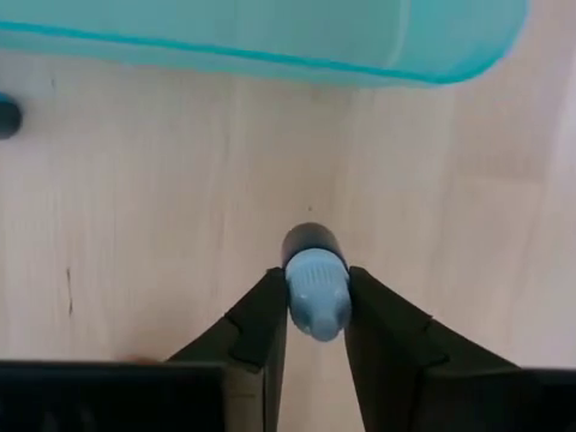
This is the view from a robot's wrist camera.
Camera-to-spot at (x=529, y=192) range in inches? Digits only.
7.2

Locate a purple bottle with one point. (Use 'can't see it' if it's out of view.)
can't see it

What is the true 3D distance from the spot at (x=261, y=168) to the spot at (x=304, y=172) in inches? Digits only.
0.7

